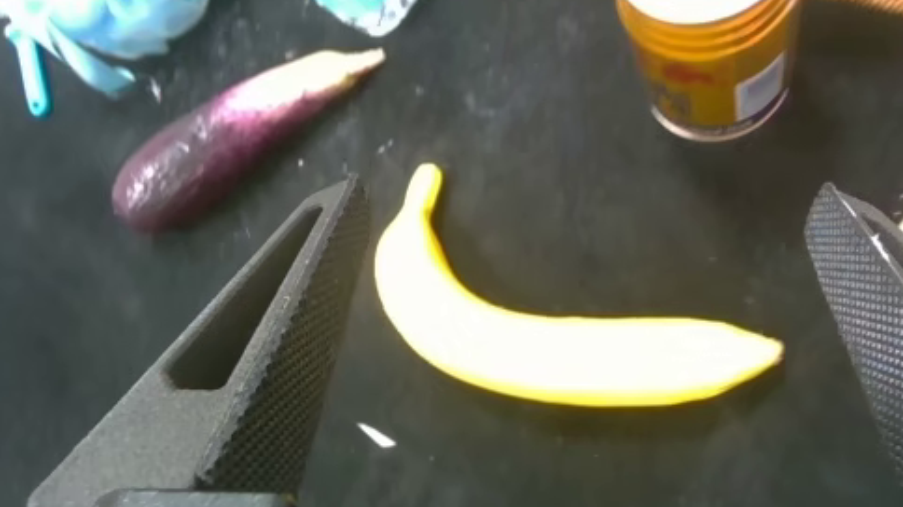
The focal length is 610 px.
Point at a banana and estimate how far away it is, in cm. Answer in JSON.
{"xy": [553, 358], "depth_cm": 23.9}
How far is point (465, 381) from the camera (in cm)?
25.5
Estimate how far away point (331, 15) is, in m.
0.37
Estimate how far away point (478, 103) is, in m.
0.32
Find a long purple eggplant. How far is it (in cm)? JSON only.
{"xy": [183, 170], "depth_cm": 32.6}
